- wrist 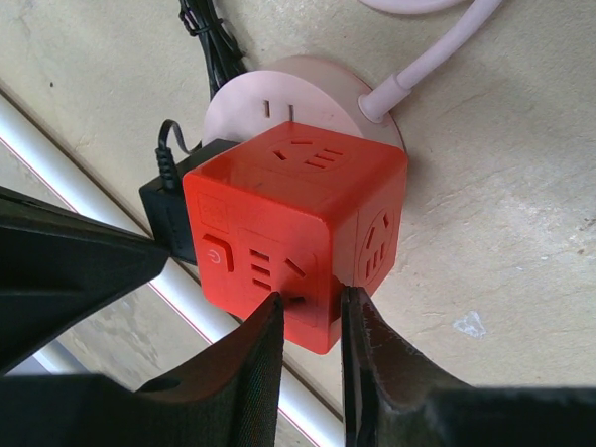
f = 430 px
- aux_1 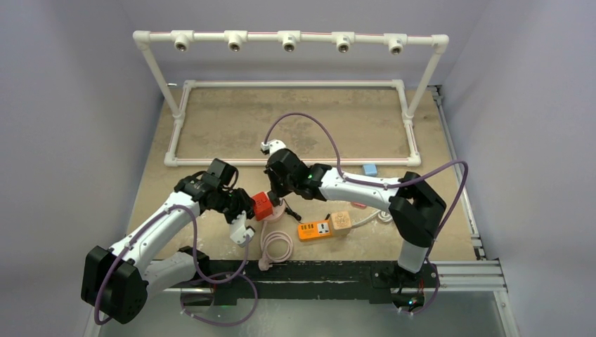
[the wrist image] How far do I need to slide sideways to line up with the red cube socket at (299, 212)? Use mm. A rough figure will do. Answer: left by 5
